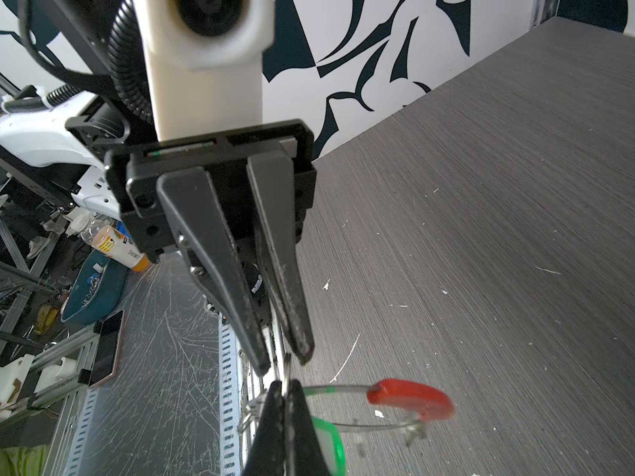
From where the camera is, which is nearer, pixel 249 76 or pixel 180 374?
pixel 249 76

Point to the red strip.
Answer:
(409, 398)

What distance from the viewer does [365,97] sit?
0.677 metres

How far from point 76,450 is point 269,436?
2.362 feet

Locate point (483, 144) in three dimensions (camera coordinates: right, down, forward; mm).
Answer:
(286, -153, 509)

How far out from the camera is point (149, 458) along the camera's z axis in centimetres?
41.5

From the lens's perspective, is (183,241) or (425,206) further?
(425,206)

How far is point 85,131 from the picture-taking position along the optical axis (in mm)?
231

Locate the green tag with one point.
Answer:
[332, 443]

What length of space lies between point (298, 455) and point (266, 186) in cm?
8.5

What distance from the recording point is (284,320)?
10.0 centimetres

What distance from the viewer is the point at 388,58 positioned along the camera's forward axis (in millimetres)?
631

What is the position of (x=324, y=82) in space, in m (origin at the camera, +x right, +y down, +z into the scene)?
(0.010, -0.335, 0.622)

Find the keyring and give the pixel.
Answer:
[338, 389]

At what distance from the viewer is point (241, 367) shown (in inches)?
17.43

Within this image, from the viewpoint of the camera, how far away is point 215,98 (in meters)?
0.101

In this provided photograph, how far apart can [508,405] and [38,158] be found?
612 mm

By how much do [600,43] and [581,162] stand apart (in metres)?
0.261

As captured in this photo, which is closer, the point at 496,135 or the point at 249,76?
the point at 249,76

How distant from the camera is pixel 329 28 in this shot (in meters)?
0.554
